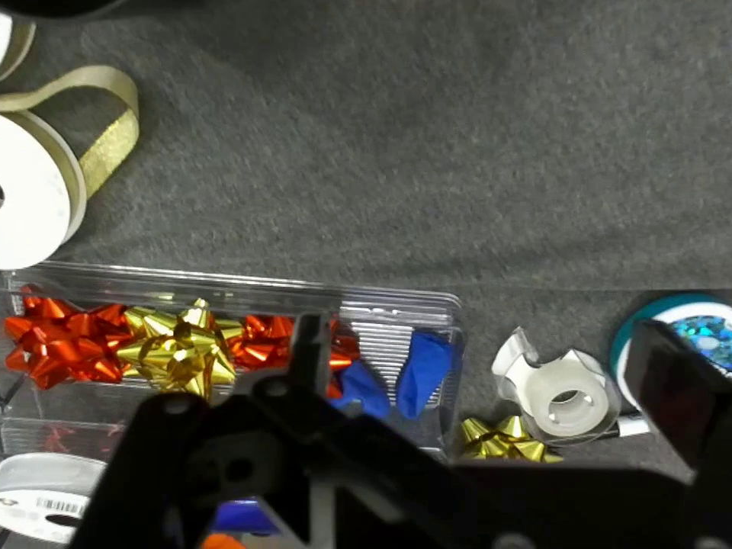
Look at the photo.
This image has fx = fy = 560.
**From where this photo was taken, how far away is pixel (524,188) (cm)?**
Roughly 29.2 centimetres from the viewpoint.

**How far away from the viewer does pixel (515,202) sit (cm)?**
It's about 29.5 centimetres away.

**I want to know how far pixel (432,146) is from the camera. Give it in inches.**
I'd estimate 11.1 inches.

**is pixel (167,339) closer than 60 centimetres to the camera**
yes

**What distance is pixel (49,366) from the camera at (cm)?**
Its depth is about 30.6 centimetres.

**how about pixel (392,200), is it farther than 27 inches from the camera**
no

